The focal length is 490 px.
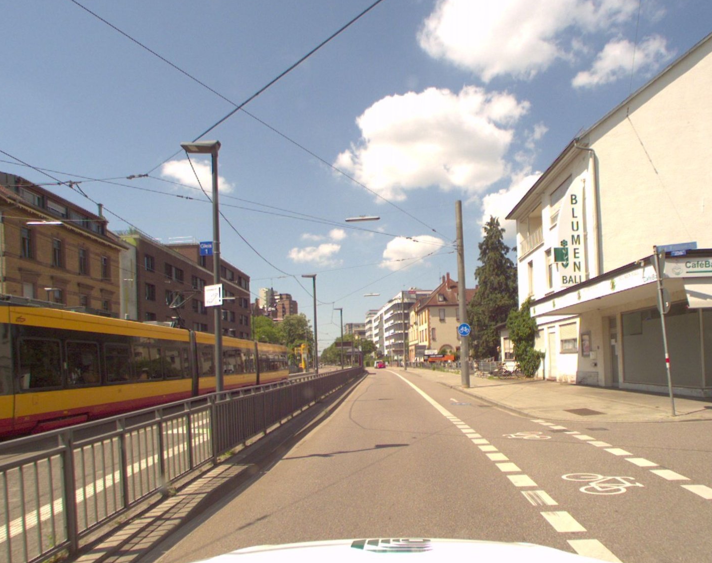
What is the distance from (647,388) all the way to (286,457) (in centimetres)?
1312

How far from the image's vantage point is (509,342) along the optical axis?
106 feet

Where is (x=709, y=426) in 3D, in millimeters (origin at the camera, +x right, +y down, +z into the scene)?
(6853, 2728, 8745)

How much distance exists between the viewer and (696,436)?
757 cm

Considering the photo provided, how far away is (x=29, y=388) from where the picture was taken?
11945 mm

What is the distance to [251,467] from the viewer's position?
640 cm

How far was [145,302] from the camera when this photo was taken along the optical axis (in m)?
49.7

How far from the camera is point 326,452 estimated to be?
25.7 ft

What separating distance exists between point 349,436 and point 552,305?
11.6 metres

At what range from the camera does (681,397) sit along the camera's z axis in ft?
42.4

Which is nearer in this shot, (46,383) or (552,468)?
(552,468)

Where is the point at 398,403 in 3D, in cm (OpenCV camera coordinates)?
(159, 440, 1739)

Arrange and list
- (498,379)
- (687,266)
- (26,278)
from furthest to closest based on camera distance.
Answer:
(26,278)
(498,379)
(687,266)

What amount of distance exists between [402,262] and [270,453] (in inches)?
687

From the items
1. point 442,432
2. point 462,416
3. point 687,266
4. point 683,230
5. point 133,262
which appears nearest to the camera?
point 442,432

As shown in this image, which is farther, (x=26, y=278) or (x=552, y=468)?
(x=26, y=278)

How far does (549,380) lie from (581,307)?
753 centimetres

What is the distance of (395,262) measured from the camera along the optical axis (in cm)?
2417

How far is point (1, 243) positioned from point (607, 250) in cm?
3461

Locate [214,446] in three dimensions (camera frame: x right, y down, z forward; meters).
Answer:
(-1.90, 2.20, 6.46)

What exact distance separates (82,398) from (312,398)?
6.50m

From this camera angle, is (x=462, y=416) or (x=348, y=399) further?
(x=348, y=399)

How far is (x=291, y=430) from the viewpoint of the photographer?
980 cm
